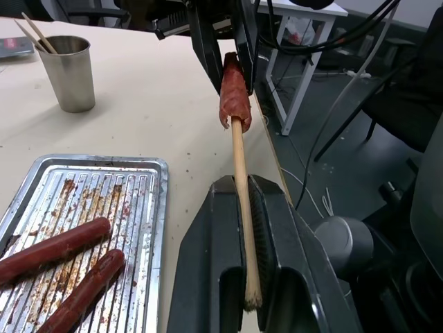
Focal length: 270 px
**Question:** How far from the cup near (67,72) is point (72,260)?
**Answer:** 24.1 cm.

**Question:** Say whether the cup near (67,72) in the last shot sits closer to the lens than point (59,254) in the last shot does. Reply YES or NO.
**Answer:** NO.

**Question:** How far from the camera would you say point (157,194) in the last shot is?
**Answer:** 28.7 cm.

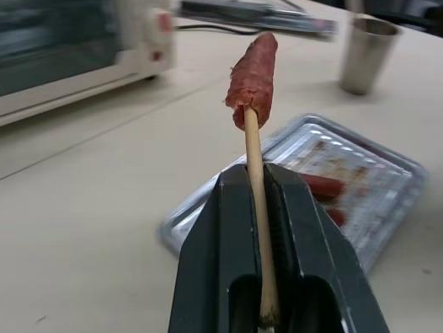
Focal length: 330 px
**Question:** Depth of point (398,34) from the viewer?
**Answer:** 41.1 cm.

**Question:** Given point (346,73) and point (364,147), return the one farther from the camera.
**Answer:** Point (346,73).

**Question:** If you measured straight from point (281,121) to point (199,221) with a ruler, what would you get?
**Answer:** 33.1 cm.

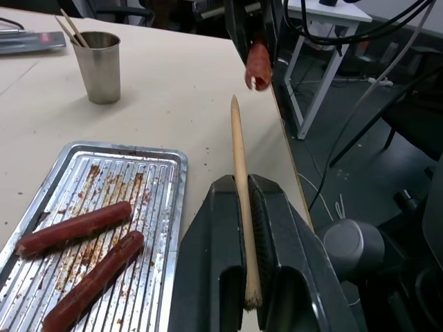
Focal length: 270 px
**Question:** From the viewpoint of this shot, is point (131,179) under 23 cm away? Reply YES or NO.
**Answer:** NO.

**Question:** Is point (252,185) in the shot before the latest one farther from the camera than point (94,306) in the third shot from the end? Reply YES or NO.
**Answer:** NO.

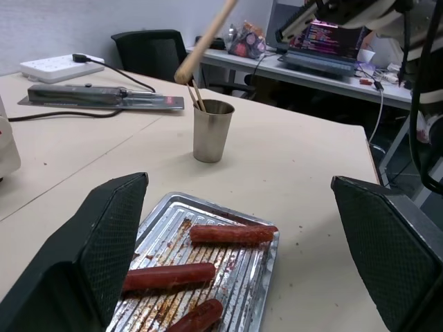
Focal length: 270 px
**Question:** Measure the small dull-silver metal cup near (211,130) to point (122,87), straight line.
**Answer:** 30.2 cm.

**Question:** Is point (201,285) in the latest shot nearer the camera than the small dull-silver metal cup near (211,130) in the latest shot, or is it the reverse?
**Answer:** Point (201,285) in the latest shot.

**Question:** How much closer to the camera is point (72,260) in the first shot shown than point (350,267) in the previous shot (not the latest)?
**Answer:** 15.5 cm.

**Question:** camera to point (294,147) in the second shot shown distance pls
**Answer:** 35.2 cm.

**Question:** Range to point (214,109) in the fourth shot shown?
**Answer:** 44.4 cm.

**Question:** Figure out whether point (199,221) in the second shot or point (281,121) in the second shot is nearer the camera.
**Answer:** Point (199,221) in the second shot.

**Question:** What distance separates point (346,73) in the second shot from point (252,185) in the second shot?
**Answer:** 41.9 cm.

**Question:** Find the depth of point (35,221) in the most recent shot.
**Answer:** 29.4 cm.

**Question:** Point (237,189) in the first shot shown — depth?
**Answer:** 8.1 cm.

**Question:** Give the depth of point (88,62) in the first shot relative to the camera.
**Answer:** 36.2 cm.

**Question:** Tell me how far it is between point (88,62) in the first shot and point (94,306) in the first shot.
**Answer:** 30.2 cm.

